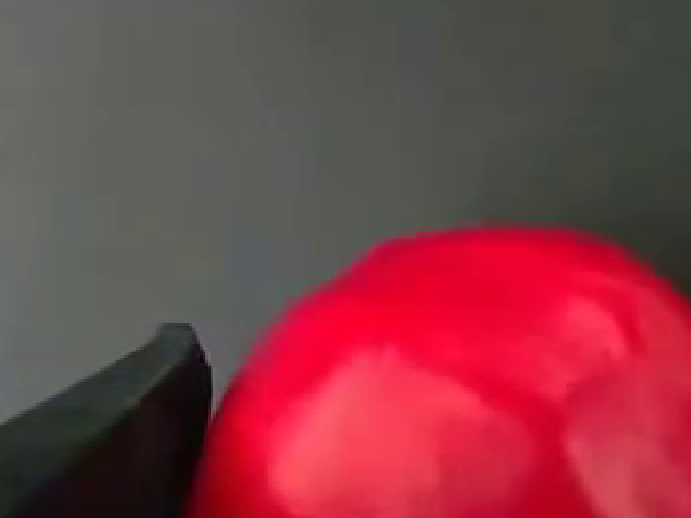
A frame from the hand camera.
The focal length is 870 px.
**Question:** how far is the surface at (x=281, y=20) from the surface at (x=534, y=484) in real life
(in centimetres)
**Answer:** 8.0 centimeters

**Question:** Could you work out the distance between the surface at (x=681, y=332) and the surface at (x=68, y=68)? (in centimetres)
**Answer:** 10.0 centimeters

**Question:** how far away is the surface at (x=30, y=273) from the camera in this shot
(in centimetres)
**Answer:** 13.6 centimeters

**Question:** Between the surface at (x=534, y=484) and the surface at (x=70, y=36), which is further from where the shot was taken?
**Answer:** the surface at (x=70, y=36)

